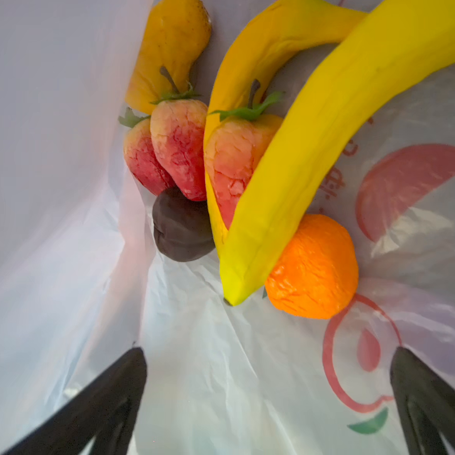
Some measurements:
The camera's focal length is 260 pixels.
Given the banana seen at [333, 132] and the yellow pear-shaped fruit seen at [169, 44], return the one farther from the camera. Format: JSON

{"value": "yellow pear-shaped fruit"}

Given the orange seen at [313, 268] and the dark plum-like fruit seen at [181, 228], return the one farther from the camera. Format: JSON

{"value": "dark plum-like fruit"}

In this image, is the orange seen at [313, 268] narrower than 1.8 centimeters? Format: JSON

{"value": false}

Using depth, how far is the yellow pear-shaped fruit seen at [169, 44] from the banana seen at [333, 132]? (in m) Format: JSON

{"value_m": 0.139}

